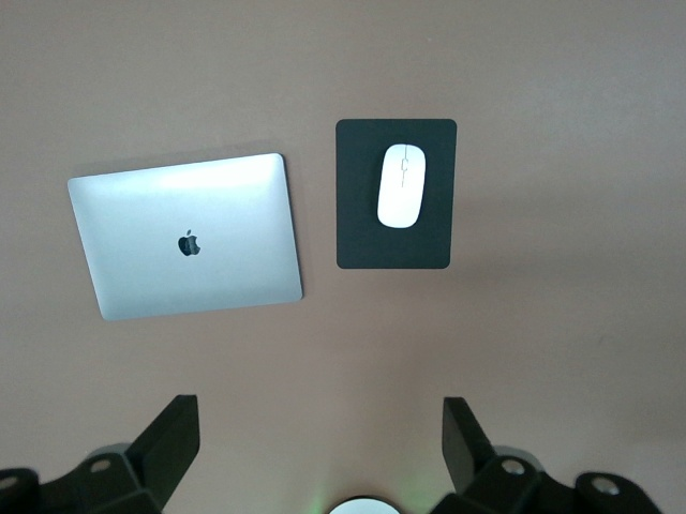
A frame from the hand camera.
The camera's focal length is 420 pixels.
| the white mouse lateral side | right |
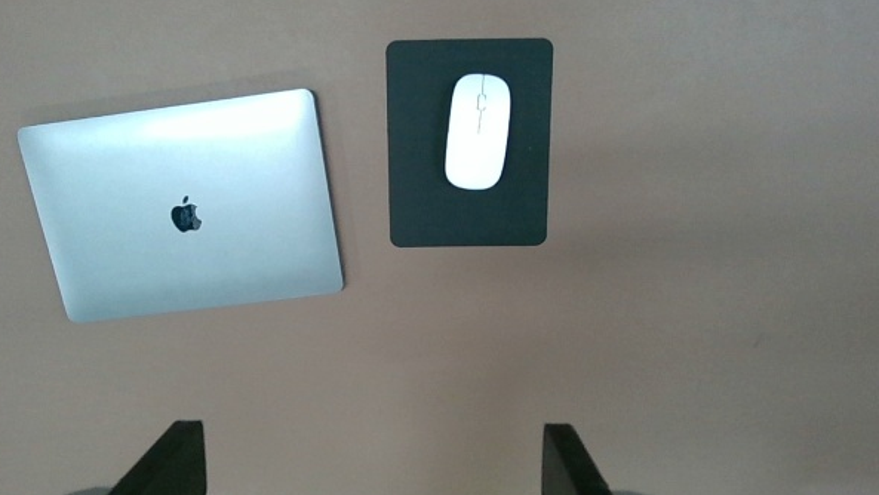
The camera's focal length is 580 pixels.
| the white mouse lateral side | right |
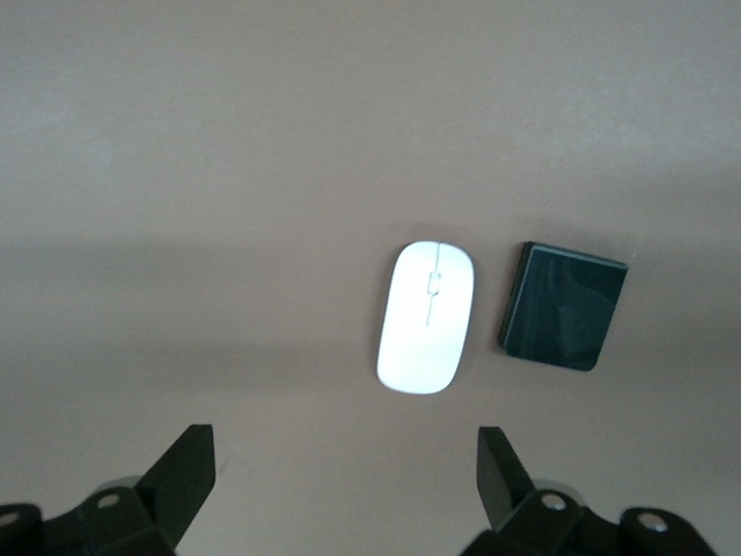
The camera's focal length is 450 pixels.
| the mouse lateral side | right |
